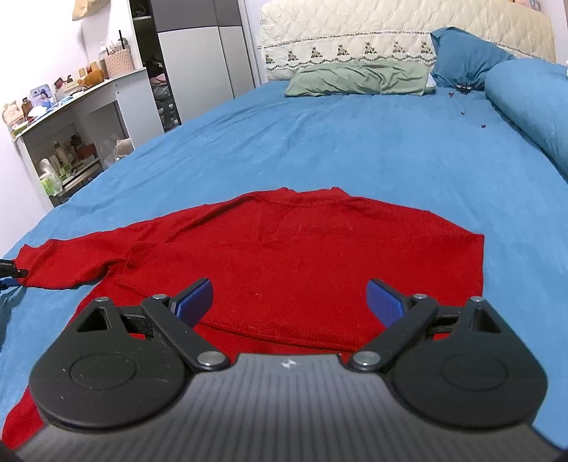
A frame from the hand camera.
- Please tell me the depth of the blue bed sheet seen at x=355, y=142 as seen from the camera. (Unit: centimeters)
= 53.6
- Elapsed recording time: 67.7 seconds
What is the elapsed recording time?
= 67.7 seconds
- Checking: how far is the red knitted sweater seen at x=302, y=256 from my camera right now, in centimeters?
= 27.9
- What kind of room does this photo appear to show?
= A bedroom
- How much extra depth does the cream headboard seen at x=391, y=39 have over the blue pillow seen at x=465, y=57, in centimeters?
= 23.4
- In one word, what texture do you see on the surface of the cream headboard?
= Quilted
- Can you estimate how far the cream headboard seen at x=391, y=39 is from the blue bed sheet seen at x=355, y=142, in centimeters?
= 104.2
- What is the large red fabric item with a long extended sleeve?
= It looks like a long-sleeved red garment laid out flat.
